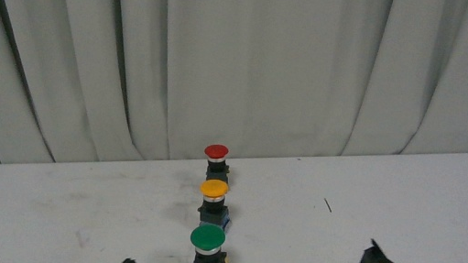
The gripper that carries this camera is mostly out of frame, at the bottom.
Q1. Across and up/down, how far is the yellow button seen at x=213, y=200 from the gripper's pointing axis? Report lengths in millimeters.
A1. right by 4mm and down by 195mm

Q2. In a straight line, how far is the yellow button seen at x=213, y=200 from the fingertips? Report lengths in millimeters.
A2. about 381mm

